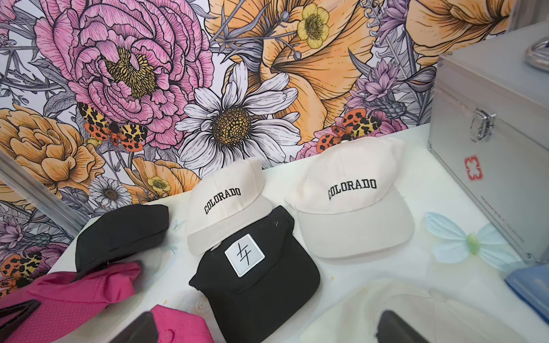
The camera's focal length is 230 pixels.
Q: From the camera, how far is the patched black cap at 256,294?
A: Close to 12.7 in.
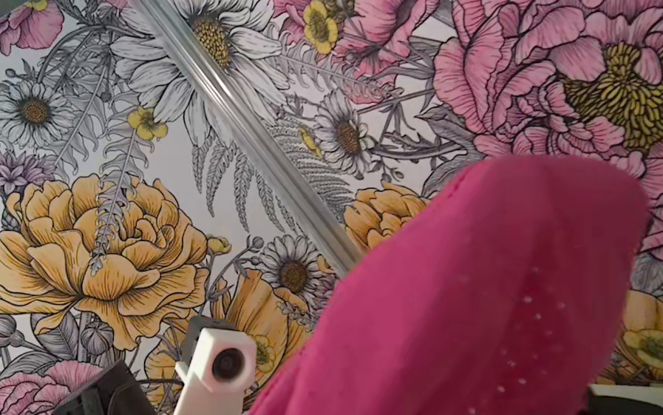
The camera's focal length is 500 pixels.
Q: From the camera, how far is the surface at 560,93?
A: Close to 21.5 in.
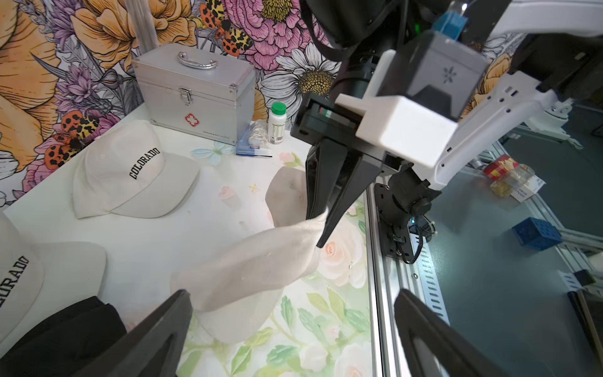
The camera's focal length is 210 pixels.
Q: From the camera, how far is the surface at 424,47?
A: Close to 3.4 in.
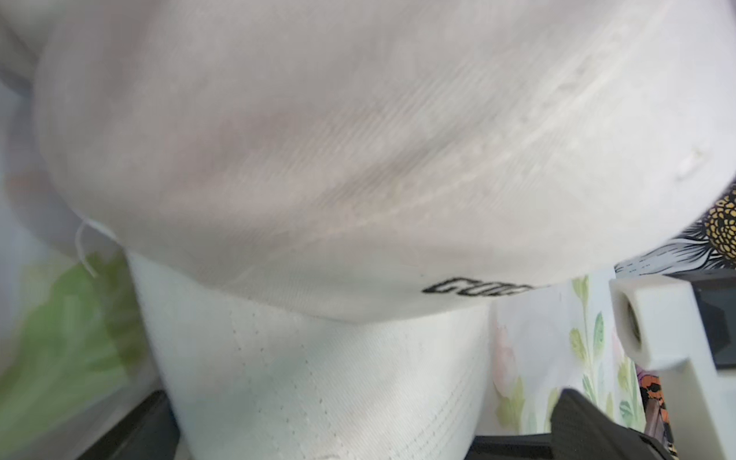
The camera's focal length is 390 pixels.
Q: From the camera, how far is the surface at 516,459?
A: Close to 6.9 in.
